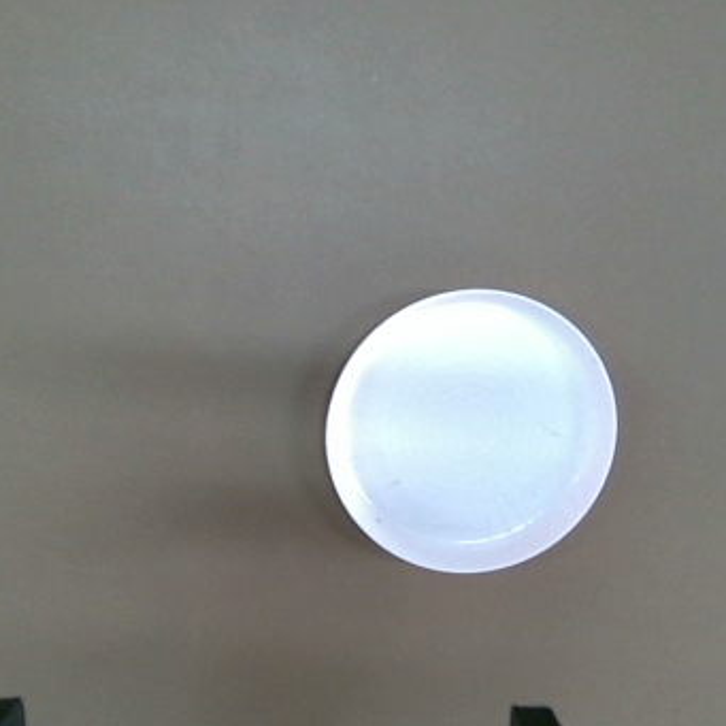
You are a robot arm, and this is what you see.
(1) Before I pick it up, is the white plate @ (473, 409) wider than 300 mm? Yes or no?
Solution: no
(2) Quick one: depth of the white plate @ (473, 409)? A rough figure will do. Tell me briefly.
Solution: Around 533 mm.
